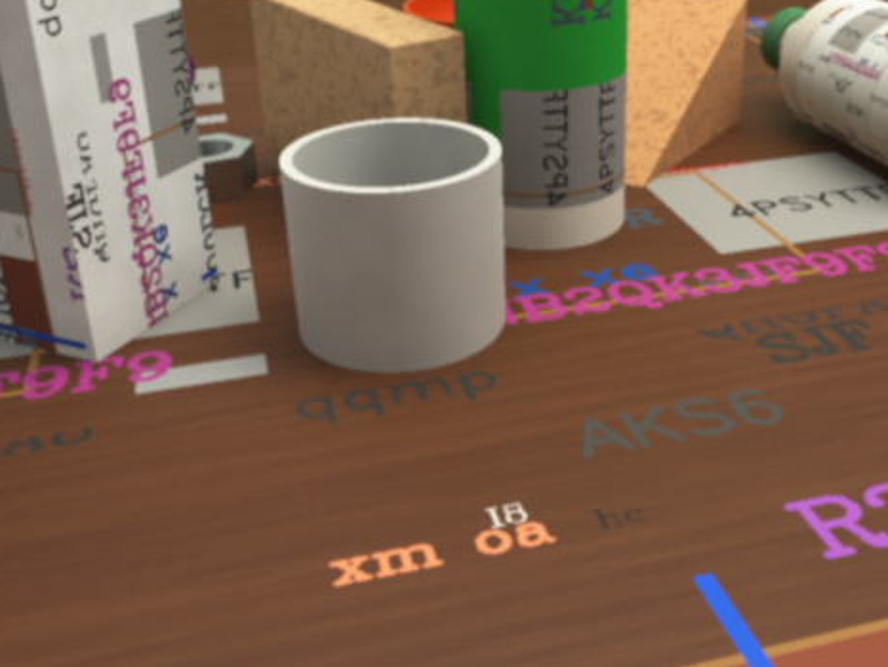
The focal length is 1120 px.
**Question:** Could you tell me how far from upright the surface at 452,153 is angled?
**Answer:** 0 degrees.

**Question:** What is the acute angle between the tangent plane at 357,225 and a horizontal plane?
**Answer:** 90 degrees.

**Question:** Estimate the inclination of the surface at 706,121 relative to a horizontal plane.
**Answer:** 90 degrees.

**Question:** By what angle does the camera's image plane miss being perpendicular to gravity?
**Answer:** 61 degrees.

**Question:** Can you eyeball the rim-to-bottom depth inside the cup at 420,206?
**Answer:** 50 mm.

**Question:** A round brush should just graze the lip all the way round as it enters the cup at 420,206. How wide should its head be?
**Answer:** 56 mm.

